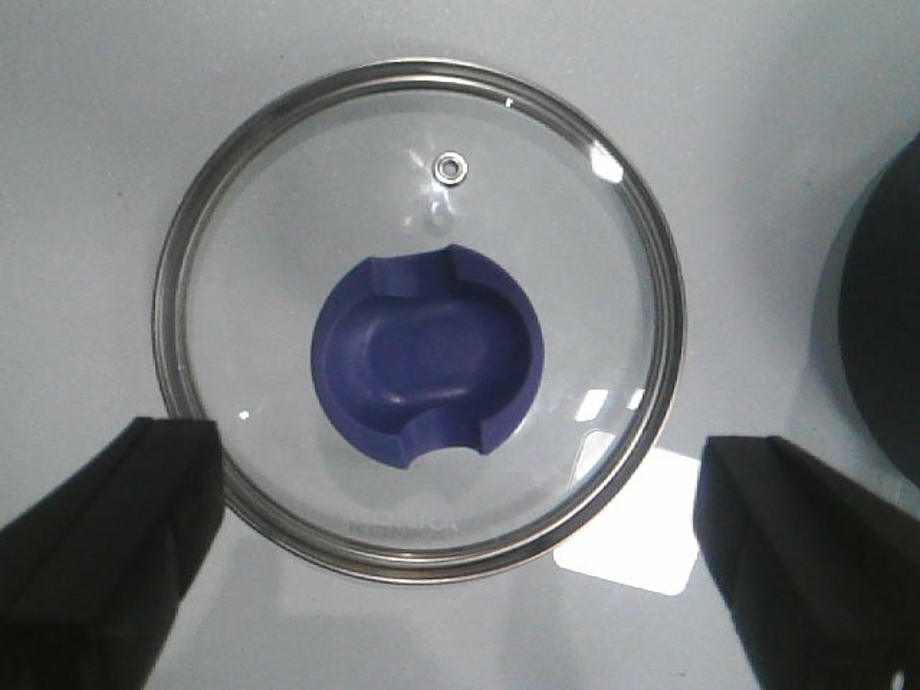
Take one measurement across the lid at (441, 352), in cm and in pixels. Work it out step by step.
Physical size ≈ 17.7 cm
Edge pixels: (277, 99), (562, 538)
Size in the image = √((562 - 277)² + (538 - 99)²) = 523 px
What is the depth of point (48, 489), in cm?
24.0
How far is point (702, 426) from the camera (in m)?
0.255
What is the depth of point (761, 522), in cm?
8.6
